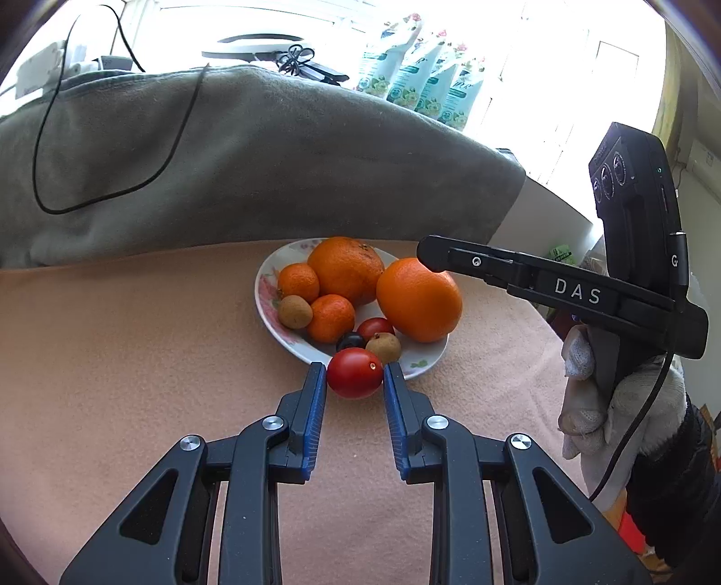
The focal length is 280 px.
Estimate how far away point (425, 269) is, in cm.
21.4
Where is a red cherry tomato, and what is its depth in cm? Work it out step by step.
Position in the image: (354, 374)
Edge pixels: (354, 347), (354, 398)
Size in the image = 398 − 347 = 51 px
Physical size ≈ 2.3 cm
Distance from the camera = focal length × physical size / size in the image = 280 × 2.3 / 51 = 12.6 cm
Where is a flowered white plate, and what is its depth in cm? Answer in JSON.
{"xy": [419, 358], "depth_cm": 21.9}
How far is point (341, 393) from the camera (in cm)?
12.0
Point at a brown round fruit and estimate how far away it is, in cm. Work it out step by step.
Position in the image: (294, 311)
Edge pixels: (277, 312), (312, 312)
Size in the image = 312 − 277 = 35 px
Physical size ≈ 2.6 cm
Distance from the camera = focal length × physical size / size in the image = 280 × 2.6 / 35 = 20.8 cm
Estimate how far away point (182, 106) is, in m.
0.154
